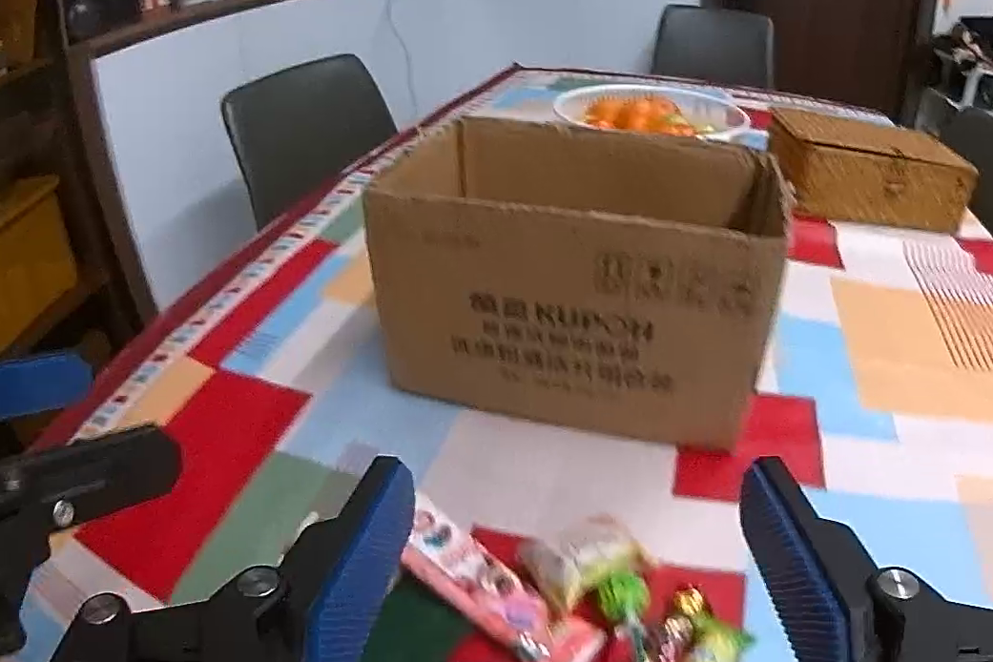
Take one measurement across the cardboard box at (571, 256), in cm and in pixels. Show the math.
Actual size: about 20.1 cm
Opposite edges: (550, 422), (587, 130)
Size in pixels = sqrt((587 - 550)^2 + (422 - 130)^2) = 294 px
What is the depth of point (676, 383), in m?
0.321
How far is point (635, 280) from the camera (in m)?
0.290
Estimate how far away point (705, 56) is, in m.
1.676
